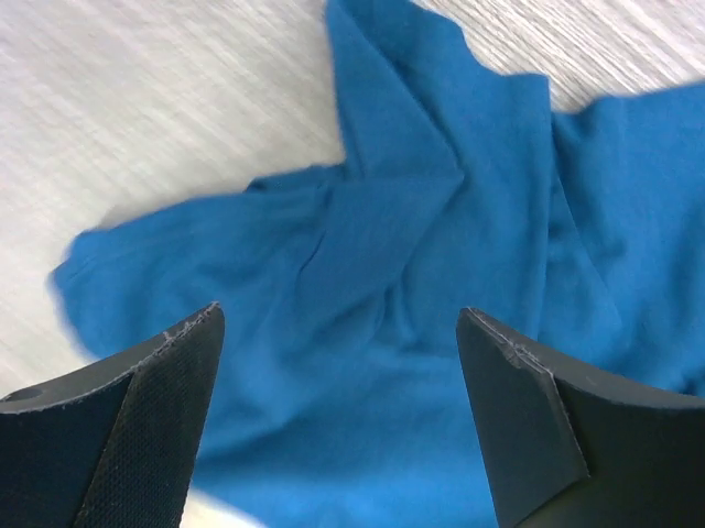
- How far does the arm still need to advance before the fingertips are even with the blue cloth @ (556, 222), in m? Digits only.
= 0.061
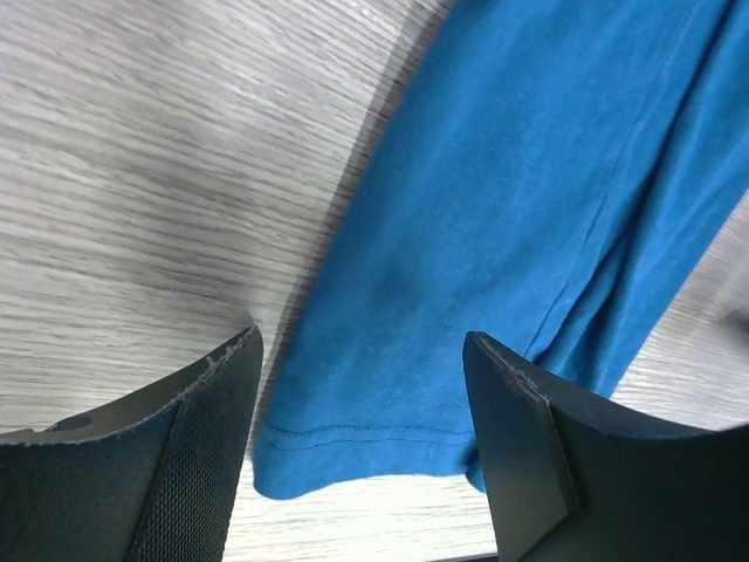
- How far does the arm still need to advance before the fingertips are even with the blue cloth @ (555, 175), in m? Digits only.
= 0.057
